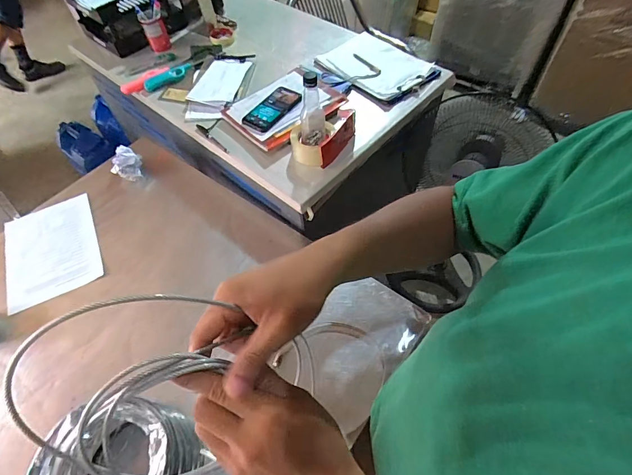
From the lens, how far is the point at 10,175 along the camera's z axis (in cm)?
213.4

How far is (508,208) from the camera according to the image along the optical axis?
0.34 meters

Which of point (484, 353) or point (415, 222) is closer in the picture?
point (484, 353)

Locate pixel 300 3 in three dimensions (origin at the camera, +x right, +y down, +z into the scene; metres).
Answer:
(-0.067, -1.010, 1.582)

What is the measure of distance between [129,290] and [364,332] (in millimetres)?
541

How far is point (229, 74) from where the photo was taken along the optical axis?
108.4 cm

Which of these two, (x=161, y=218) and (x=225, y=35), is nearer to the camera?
(x=161, y=218)

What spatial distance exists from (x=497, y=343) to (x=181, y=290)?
0.72m

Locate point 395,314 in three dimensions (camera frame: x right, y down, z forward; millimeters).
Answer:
(169, 163, 776)

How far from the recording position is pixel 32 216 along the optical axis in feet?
3.19

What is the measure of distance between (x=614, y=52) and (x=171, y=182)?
1887 millimetres

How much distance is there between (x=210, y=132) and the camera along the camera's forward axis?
95.8 cm

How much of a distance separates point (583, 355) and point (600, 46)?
6.418 feet

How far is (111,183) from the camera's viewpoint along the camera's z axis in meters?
1.07

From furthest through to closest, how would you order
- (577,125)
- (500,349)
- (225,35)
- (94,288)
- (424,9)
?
(424,9) > (577,125) > (225,35) > (94,288) > (500,349)

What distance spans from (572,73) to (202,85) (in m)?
1.69

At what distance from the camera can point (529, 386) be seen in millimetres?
247

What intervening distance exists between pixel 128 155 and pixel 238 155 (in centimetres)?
34.1

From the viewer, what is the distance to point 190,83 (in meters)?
1.08

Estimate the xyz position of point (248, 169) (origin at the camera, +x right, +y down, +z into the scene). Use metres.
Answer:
(-0.164, -0.164, 0.886)

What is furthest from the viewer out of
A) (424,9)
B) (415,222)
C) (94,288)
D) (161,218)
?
(424,9)

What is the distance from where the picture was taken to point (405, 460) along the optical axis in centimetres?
44.4

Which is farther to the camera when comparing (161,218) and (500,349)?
(161,218)
